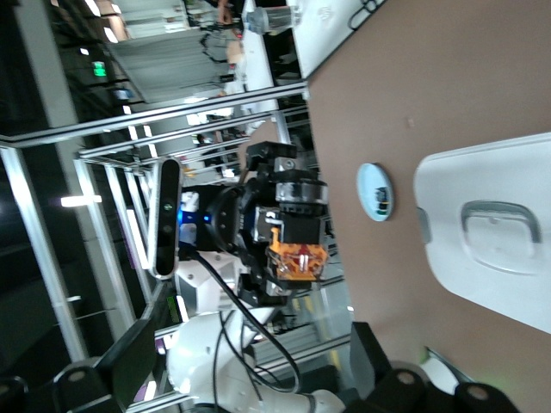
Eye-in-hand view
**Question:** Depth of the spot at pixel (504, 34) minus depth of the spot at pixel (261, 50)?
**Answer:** about -62.9 inches

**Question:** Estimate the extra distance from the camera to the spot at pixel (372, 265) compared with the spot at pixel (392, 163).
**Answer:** about 11.7 inches

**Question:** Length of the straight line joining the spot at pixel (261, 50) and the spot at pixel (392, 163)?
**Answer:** about 60.5 inches

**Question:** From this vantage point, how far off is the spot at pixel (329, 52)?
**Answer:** about 45.2 inches

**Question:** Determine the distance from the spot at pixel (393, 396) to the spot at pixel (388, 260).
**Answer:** about 41.6 inches

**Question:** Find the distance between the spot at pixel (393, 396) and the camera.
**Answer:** about 3.8 inches

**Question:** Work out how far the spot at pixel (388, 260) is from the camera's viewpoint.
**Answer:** about 43.1 inches

